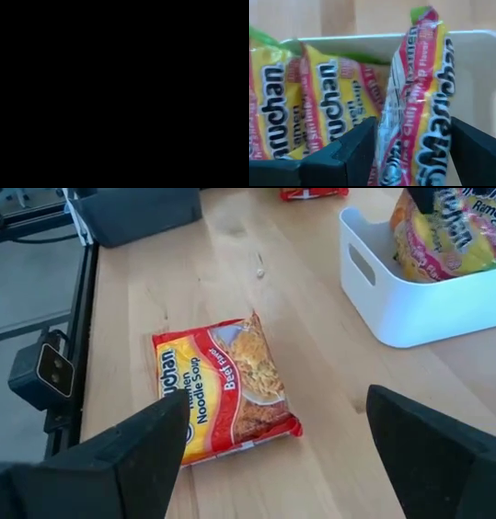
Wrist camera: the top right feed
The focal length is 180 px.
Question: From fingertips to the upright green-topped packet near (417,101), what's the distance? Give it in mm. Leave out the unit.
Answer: 21

